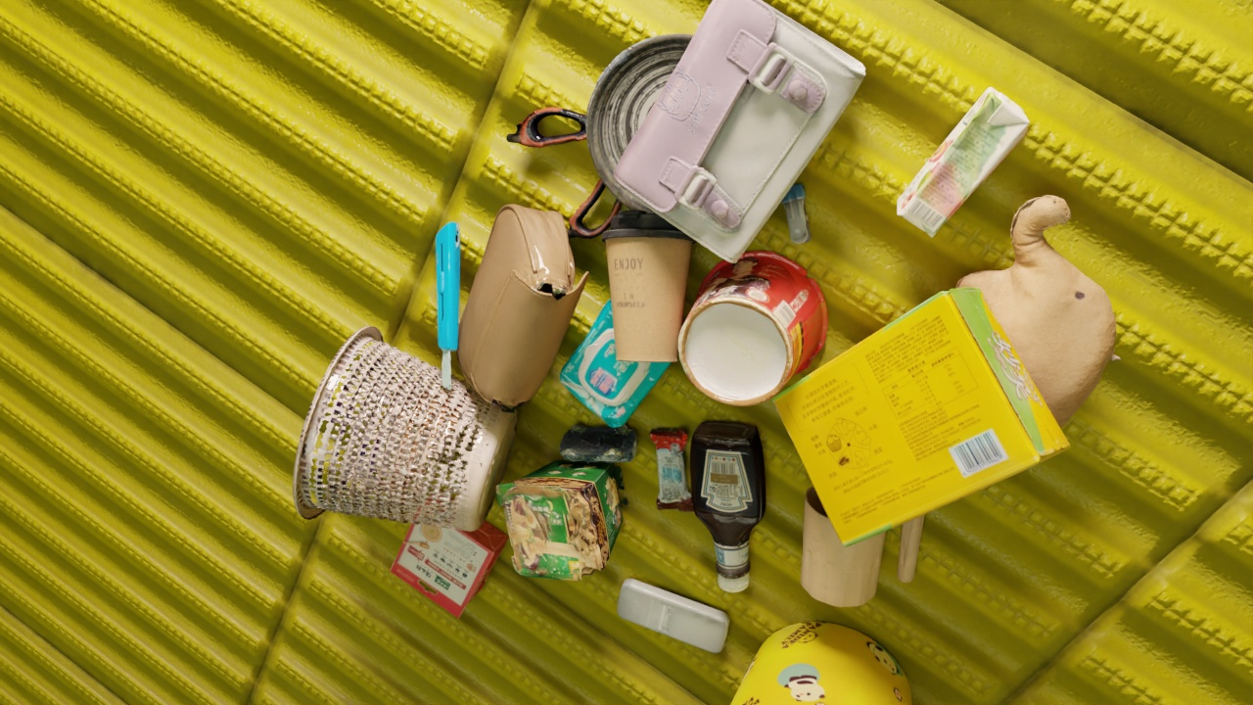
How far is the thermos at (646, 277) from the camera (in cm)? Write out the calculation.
Edge pixels: (647, 213), (644, 362)
Real span across the view: about 14.5 cm
Apparent span = sqrt((647 - 644)^2 + (362 - 213)^2) = 149 px
Focal length: about 900 px
Distance from the camera = focal length * real span / apparent span = 900 * 14.5 / 149 = 87.6 cm
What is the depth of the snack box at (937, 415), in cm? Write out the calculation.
Edge pixels: (806, 473), (1020, 360)
Real span across the view: about 21.4 cm
Apparent span = sqrt((1020 - 806)^2 + (473 - 360)^2) = 242 px
Distance from the camera = focal length * real span / apparent span = 900 * 21.4 / 242 = 79.6 cm
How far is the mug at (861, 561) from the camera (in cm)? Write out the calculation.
Edge pixels: (801, 545), (920, 545)
Real span across the view: about 12.1 cm
Apparent span = 920 - 801 = 119 px
Distance from the camera = focal length * real span / apparent span = 900 * 12.1 / 119 = 91.5 cm
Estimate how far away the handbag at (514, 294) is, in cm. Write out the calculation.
Edge pixels: (554, 211), (486, 401)
Real span across the view: about 20.9 cm
Apparent span = sqrt((554 - 486)^2 + (401 - 211)^2) = 202 px
Distance from the camera = focal length * real span / apparent span = 900 * 20.9 / 202 = 93.1 cm
